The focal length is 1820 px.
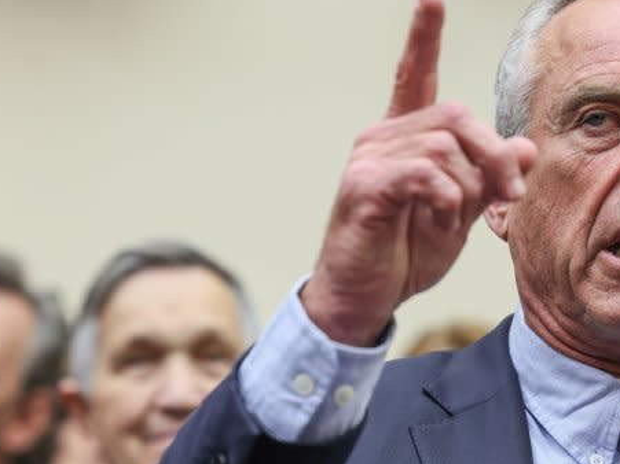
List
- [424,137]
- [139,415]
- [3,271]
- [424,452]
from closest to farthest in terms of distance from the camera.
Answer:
[424,137] → [424,452] → [139,415] → [3,271]

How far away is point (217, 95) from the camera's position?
19.5ft

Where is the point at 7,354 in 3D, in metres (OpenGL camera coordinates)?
(-0.85, -0.35, -5.17)

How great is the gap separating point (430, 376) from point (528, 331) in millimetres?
169

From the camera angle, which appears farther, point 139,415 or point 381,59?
point 381,59

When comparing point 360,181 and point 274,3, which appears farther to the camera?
point 274,3

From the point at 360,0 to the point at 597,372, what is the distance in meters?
3.69

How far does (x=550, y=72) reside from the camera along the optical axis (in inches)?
106

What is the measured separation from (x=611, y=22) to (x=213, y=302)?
1660 millimetres

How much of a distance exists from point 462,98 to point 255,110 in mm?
679

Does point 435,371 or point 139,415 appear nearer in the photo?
point 435,371

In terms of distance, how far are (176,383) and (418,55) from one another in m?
2.08

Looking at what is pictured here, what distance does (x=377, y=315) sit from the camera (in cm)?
185

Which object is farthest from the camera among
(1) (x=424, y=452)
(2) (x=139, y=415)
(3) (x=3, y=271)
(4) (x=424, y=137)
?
(3) (x=3, y=271)

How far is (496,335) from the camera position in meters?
2.66

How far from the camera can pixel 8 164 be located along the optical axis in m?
5.77

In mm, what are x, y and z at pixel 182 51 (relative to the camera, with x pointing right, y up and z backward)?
(-413, 585, -5940)

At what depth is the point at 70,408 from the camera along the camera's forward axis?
166 inches

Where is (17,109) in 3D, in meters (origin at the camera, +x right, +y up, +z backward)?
(-0.93, 0.39, -5.82)

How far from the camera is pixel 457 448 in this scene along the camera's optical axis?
240 centimetres

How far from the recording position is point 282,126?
5978 mm

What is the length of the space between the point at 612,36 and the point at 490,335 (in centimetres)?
47

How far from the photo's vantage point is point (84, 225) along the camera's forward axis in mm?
5769
